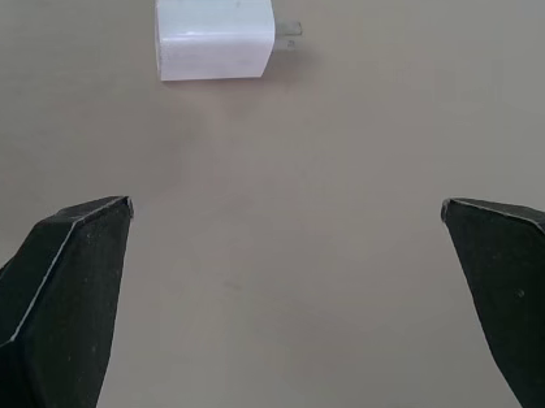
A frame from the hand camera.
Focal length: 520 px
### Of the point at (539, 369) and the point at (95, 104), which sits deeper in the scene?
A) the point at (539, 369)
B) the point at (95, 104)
B)

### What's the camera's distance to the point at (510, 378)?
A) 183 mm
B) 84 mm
B)

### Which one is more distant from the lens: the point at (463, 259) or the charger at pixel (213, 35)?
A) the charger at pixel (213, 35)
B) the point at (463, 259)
A)

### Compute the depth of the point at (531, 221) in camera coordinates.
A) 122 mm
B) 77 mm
B)

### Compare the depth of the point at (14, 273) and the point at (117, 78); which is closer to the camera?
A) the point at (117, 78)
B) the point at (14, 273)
B)

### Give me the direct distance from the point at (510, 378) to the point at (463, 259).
22 mm

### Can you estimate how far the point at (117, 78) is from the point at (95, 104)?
15 mm

